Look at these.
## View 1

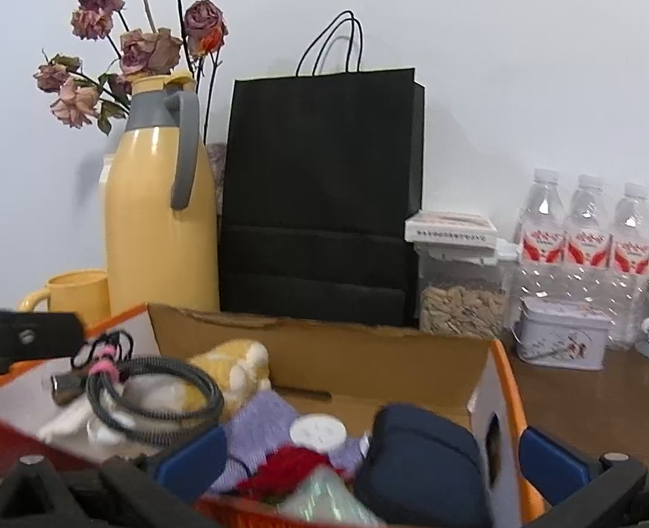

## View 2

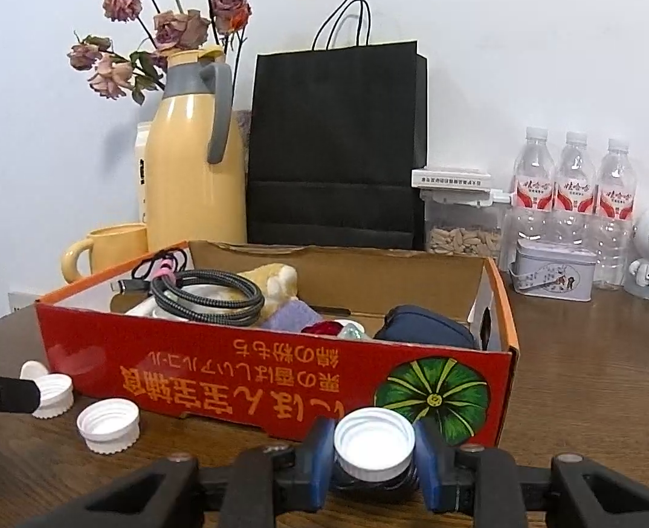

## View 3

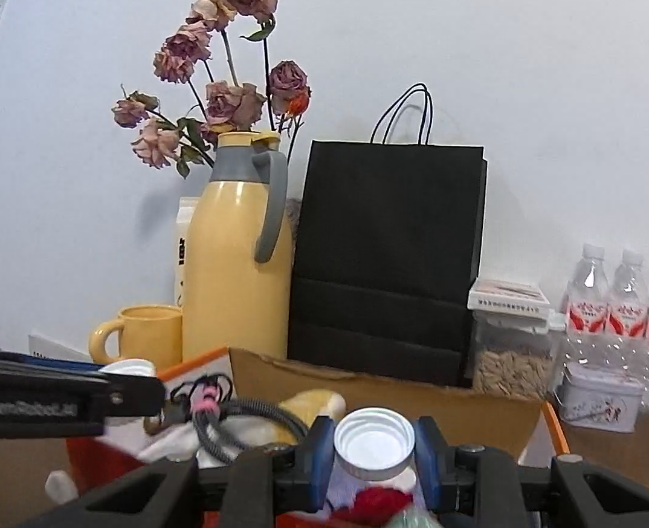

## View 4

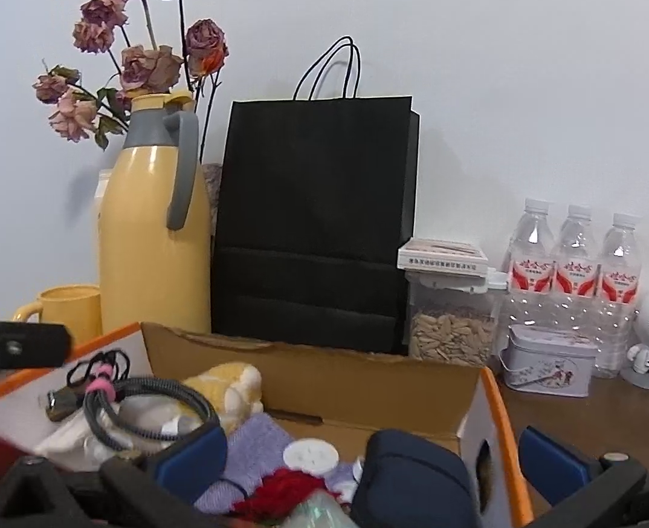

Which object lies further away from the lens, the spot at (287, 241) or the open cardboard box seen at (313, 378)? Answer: The spot at (287, 241)
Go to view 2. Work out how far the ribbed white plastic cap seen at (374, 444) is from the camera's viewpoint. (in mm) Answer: 117 mm
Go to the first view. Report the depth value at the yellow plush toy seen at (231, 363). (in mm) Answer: 318 mm
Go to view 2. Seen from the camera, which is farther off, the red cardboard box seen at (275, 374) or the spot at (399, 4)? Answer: The spot at (399, 4)
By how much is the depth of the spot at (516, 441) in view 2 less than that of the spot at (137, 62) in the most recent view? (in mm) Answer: 250 mm
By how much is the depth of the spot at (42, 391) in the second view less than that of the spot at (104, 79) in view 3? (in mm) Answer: 704 mm
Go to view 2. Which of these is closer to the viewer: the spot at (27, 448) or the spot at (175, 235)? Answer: The spot at (27, 448)
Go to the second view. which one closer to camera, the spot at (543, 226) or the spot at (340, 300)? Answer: The spot at (340, 300)
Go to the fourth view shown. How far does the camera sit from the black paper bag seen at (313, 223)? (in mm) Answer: 556 mm
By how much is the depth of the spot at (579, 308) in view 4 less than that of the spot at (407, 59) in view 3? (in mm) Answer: 160 mm
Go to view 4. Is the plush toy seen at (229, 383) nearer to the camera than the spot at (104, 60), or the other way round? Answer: The plush toy seen at (229, 383)
